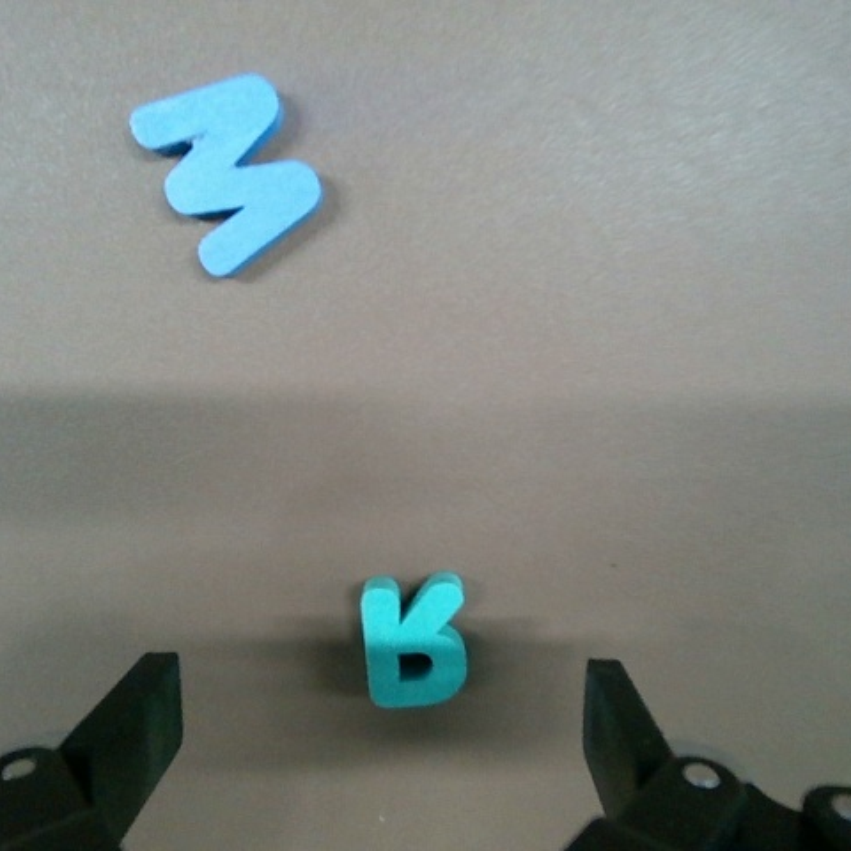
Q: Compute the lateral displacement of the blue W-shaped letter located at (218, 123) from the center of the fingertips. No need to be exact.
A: About 0.03 metres left, I think.
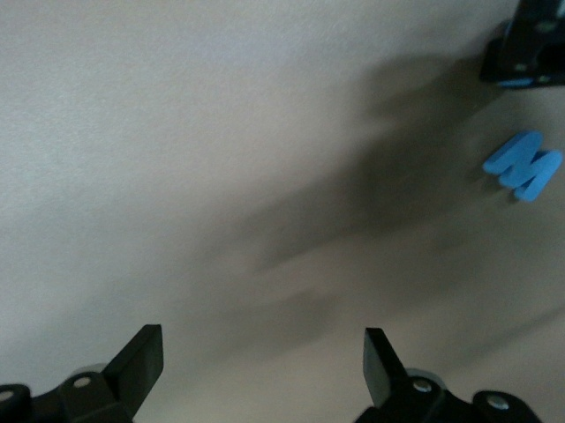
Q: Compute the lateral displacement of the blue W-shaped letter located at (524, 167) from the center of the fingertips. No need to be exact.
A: About 0.15 metres right, I think.
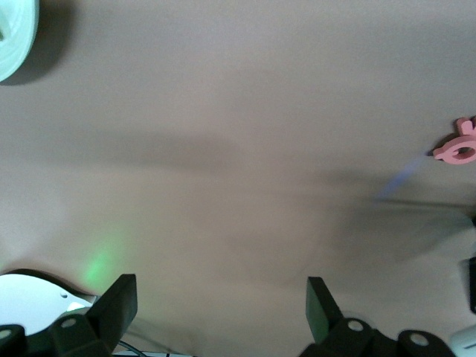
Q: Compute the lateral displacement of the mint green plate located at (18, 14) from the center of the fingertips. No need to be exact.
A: About 0.16 metres left, I think.
